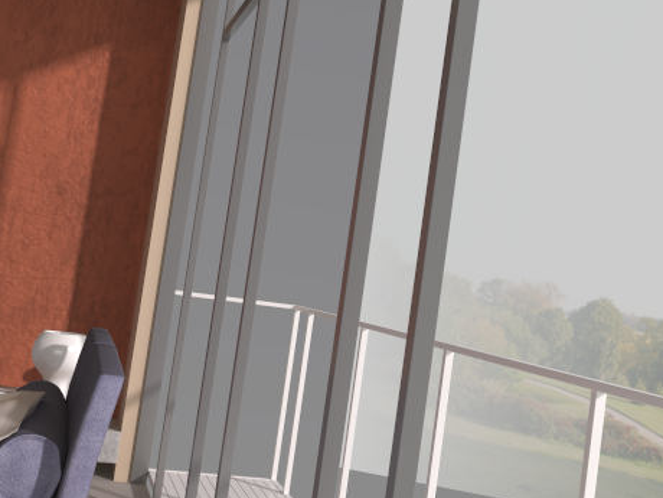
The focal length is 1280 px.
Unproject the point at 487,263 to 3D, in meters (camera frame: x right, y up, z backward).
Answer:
(3.01, -0.28, -24.47)

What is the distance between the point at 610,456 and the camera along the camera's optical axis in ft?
75.6

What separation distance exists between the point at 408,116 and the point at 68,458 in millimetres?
22439

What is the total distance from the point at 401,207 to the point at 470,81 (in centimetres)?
284

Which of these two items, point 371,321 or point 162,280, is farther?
point 371,321

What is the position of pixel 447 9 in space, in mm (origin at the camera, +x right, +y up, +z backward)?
(2315, 4795, -25338)

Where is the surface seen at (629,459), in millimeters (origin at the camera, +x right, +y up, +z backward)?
(5366, -3805, -22870)

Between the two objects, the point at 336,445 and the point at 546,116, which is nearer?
the point at 336,445

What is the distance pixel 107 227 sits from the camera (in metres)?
7.91

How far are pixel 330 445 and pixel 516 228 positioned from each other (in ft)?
72.1

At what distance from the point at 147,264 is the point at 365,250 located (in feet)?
16.2

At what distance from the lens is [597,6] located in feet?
78.3

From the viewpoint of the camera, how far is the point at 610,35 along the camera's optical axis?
2369 cm

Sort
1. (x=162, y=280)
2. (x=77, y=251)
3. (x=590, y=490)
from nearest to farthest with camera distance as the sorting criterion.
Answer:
(x=590, y=490) → (x=162, y=280) → (x=77, y=251)

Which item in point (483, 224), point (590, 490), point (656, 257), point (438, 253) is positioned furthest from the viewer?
point (483, 224)

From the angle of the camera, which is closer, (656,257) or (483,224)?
(656,257)

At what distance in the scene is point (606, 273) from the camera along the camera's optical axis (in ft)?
76.6

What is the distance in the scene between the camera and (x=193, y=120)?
7.40m

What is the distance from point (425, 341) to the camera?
217cm

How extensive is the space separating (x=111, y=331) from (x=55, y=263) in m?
0.52

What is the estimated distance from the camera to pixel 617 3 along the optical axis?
23.7 metres

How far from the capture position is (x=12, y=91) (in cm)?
780

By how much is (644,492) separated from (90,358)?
20.1m
